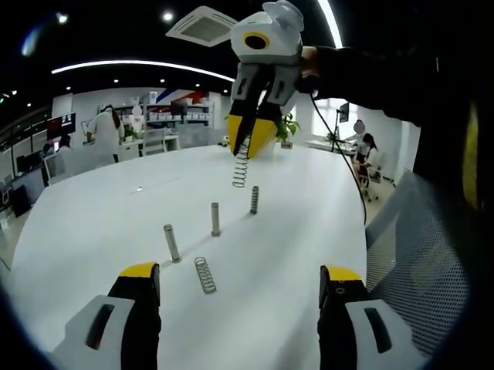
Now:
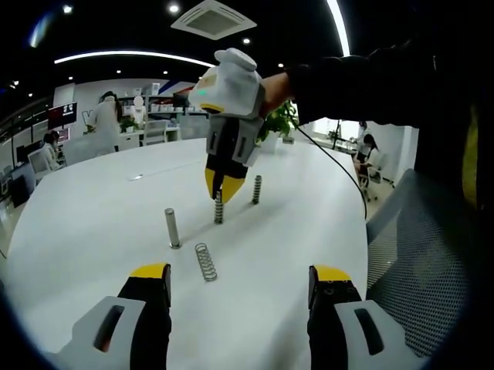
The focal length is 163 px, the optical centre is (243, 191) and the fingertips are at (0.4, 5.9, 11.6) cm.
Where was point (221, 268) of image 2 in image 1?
[220, 280]
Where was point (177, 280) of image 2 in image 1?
[176, 293]
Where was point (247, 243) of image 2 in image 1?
[245, 255]
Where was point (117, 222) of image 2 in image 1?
[118, 237]
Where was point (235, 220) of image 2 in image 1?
[233, 231]
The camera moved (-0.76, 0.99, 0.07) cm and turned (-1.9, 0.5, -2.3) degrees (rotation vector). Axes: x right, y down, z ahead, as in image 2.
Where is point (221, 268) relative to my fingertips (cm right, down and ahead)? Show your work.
Match in image 1: (220, 280)
Lens distortion: too large to triangulate
Estimated depth ~ 18.0 cm
Right of the camera ~ -2.7 cm
Down from the camera ~ 9.3 cm
From the fingertips = (right, down, depth) - fingertips = (-2.7, 9.3, 18.0) - (0.4, 5.9, 11.6) = (-3.1, 3.4, 6.4) cm
Between the fingers? no
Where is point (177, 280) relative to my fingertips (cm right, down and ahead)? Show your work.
Match in image 1: (176, 293)
Lens distortion: too large to triangulate
Estimated depth ~ 15.3 cm
Right of the camera ~ -7.5 cm
Down from the camera ~ 10.1 cm
From the fingertips = (right, down, depth) - fingertips = (-7.5, 10.1, 15.3) - (0.4, 5.9, 11.6) = (-7.9, 4.2, 3.7) cm
Between the fingers? no
